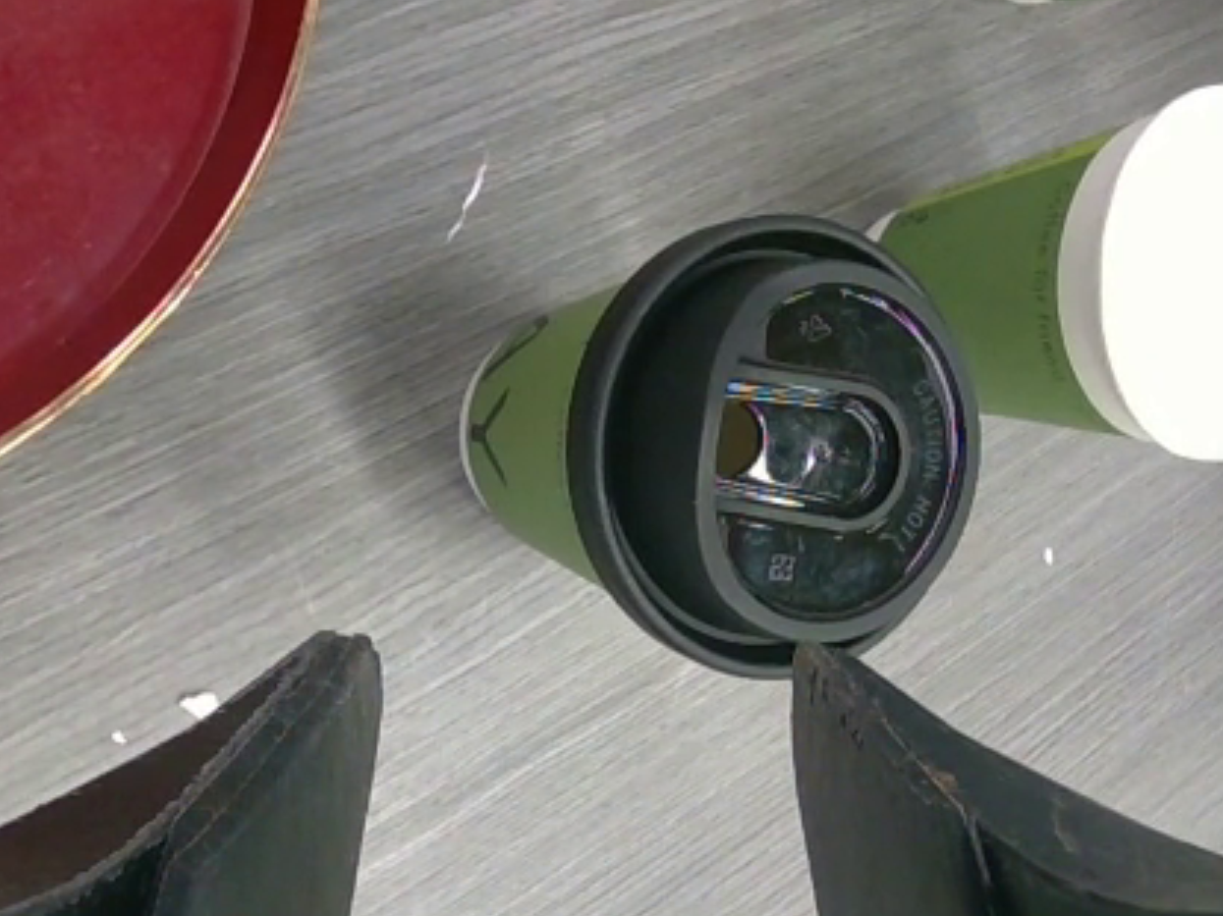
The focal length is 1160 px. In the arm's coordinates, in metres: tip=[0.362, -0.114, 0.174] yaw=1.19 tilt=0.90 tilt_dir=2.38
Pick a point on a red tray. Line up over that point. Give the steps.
Red tray: pixel (4, 160)
Where the gripper would land: (316, 552)
Error right in the picture ~ -0.068 m
Error up in the picture ~ 0.089 m
Picture right, in the arm's axes = (cos(yaw), sin(yaw)) = (cos(1.19), sin(1.19)) = (0.372, 0.928)
Picture up, in the arm's axes = (-sin(yaw), cos(yaw)) = (-0.928, 0.372)
Move = error right * picture right + error up * picture up = -0.068 * (0.372, 0.928) + 0.089 * (-0.928, 0.372) = (-0.108, -0.030) m
New position = tip + move = (0.362, -0.114) + (-0.108, -0.030) = (0.254, -0.144) m
Length of the move = sqrt((-0.108)**2 + (-0.030)**2) = 0.112 m
Lined up already (within 0.02 m)? 0.112 >= 0.02, so no
